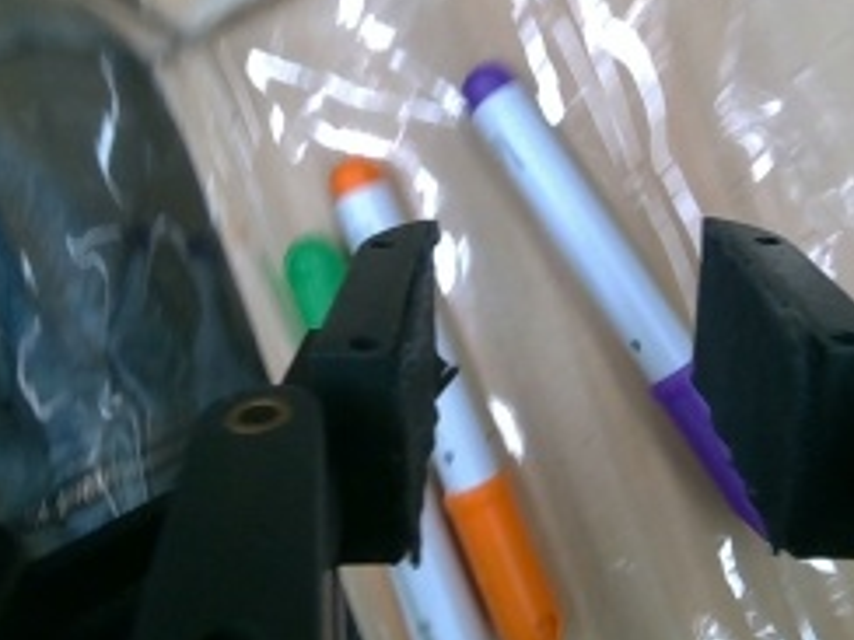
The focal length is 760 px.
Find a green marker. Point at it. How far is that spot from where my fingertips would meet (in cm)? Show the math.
Where the fingertips would meet: at (562, 271), depth ~ 11.2 cm
Green marker: at (316, 264), depth ~ 19.6 cm
Forward = object depth - fingertip depth = 19.6 - 11.2 = 8.4 cm
Right of the fingertips ~ -5.7 cm
Down from the fingertips ~ 0.3 cm
Straight-line distance = sqrt(forward**2 + right**2 + down**2) = sqrt(8.4**2 + (-5.7)**2 + 0.3**2) = 10.2 cm
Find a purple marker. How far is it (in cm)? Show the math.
Pixel: (523, 141)
Edges: (603, 312), (650, 281)
Size in pixels = sqrt((650 - 603)**2 + (312 - 281)**2) = 56 px
Actual size ~ 1.4 cm
Depth = focal length * actual size / size in pixels = 760 * 1.4 / 56 = 19.0 cm
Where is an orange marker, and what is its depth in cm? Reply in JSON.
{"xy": [481, 498], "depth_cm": 18.7}
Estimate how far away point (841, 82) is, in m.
0.190
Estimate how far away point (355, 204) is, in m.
0.195
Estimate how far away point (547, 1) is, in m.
0.201
